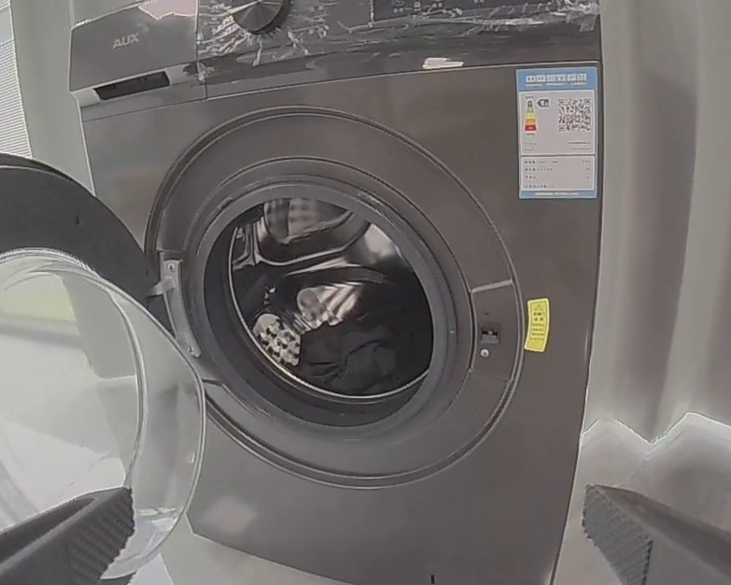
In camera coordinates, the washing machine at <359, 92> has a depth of 406 mm.
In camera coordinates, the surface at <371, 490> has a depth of 588 mm.
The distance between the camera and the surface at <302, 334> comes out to 646 mm.
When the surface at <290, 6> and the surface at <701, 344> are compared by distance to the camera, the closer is the surface at <290, 6>.
